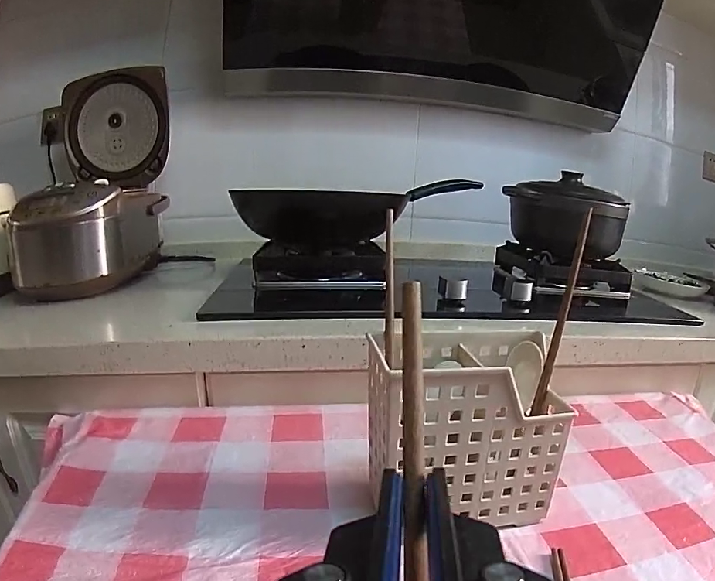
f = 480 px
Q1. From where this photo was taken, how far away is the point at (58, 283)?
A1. Roughly 26.9 inches.

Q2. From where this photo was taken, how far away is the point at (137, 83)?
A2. Roughly 34.0 inches.

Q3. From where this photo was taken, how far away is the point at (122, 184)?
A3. Roughly 38.0 inches.

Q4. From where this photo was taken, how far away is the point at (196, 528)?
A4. Roughly 13.4 inches.

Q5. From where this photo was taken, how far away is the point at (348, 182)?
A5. Roughly 43.0 inches.

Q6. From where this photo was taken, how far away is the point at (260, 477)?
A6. Roughly 16.5 inches.

